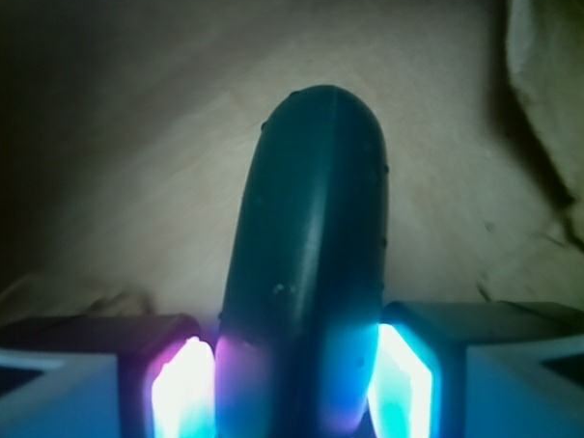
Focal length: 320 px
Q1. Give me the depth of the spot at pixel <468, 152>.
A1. approx. 7.8 cm

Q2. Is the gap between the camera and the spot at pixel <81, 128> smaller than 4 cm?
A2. no

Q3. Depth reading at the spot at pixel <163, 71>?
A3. approx. 7.6 cm

